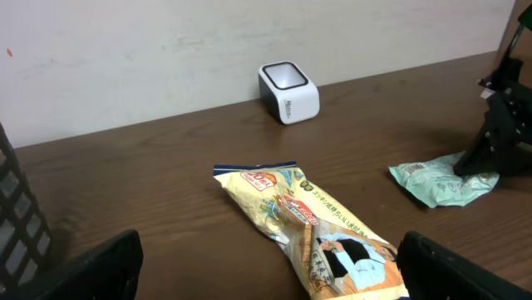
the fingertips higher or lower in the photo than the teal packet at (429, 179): lower
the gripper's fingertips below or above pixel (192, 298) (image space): above
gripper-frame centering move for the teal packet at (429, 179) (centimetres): 19.9 right, 10.6 down
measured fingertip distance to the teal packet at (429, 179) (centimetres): 30.9
